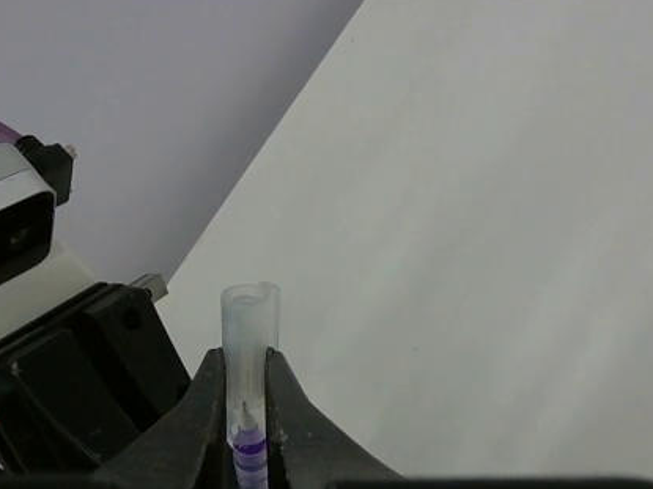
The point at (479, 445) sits 38 cm from the camera.
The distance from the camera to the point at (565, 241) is 43 cm.
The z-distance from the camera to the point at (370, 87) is 66 cm.
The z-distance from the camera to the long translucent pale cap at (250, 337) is 14 cm.
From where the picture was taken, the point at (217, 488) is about 7 cm away.
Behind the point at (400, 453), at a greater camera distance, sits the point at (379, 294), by 9 cm.
